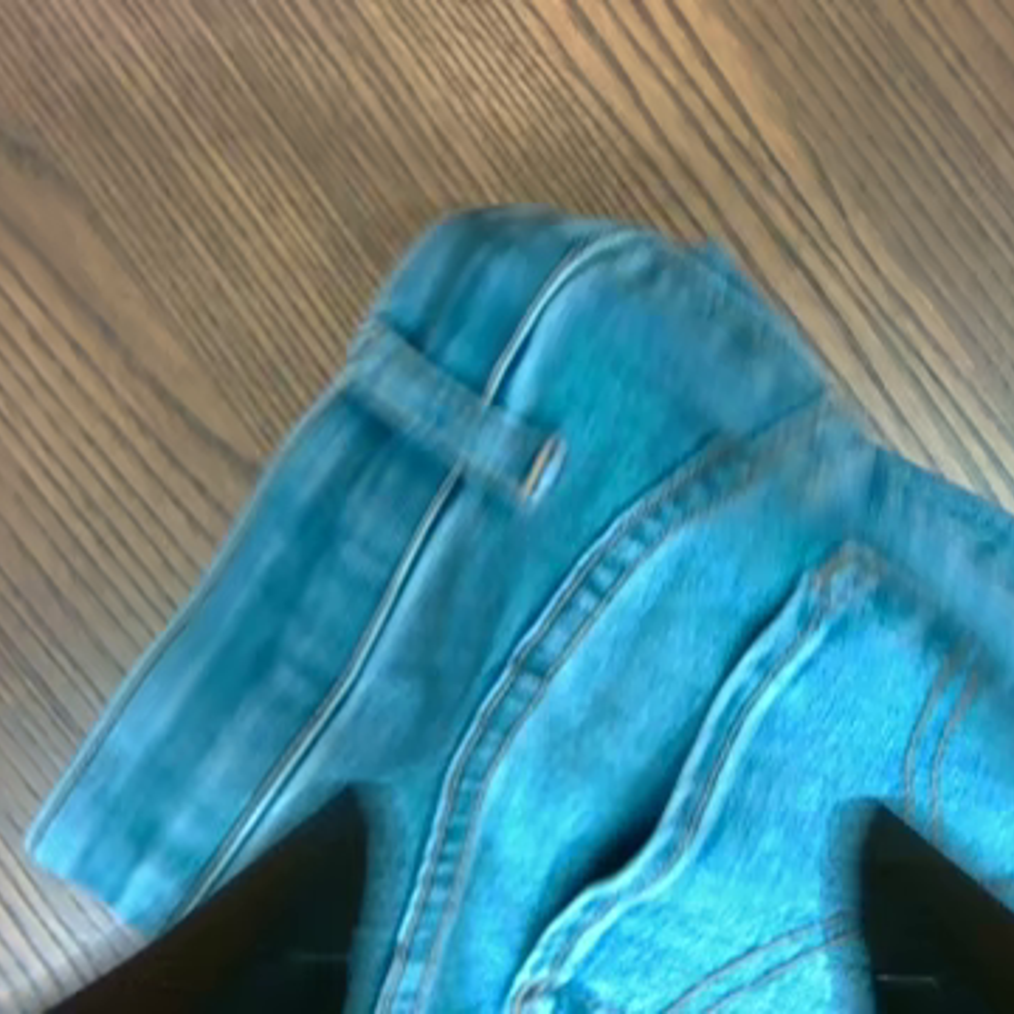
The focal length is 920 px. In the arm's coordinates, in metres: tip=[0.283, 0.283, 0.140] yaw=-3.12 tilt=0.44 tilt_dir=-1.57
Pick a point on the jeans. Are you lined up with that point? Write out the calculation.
Jeans: at (601, 615)
Going straight down, the gripper lands at: (612, 645)
Error right in the picture ≈ -0.003 m
Error up in the picture ≈ 0.006 m
Picture right, in the arm's axes = (cos(yaw), sin(yaw)) = (cos(-3.12), sin(-3.12)) = (-1.000, -0.022)
Picture up, in the arm's axes = (-sin(yaw), cos(yaw)) = (0.022, -1.000)
Move = error right · picture right + error up · picture up = -0.003 · (-1.000, -0.022) + 0.006 · (0.022, -1.000) = (0.003, -0.006) m
New position = tip + move = (0.283, 0.283) + (0.003, -0.006) = (0.286, 0.277) m
Distance to move = √(0.003² + (-0.006)²) = 0.007 m
Lined up (within 0.02 m)? 0.007 < 0.02, so yes
